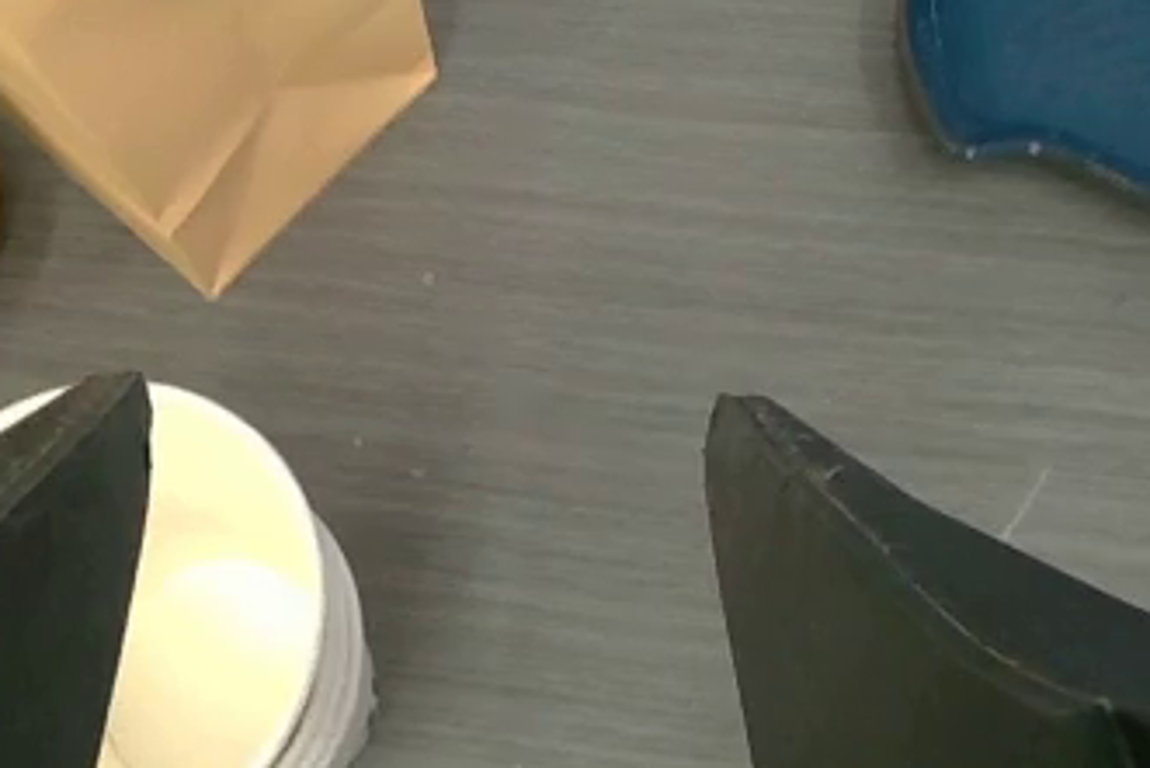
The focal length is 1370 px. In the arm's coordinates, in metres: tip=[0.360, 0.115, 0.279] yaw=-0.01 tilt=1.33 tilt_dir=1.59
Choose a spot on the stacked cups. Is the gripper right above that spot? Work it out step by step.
Stacked cups: pixel (227, 627)
Where the gripper would land: (549, 733)
Gap right in the image ≈ -0.060 m
Gap up in the image ≈ 0.005 m
Image right, in the arm's axes = (cos(yaw), sin(yaw)) = (cos(-0.01), sin(-0.01)) = (1.000, -0.010)
Image up, in the arm's axes = (-sin(yaw), cos(yaw)) = (0.010, 1.000)
Move = gap right × image right + gap up × image up = -0.060 × (1.000, -0.010) + 0.005 × (0.010, 1.000) = (-0.060, 0.006) m
New position = tip + move = (0.360, 0.115) + (-0.060, 0.006) = (0.300, 0.121) m
Distance to move = √((-0.060)² + 0.006²) = 0.060 m
Lined up (within 0.02 m)? 0.060 ≥ 0.02, so no
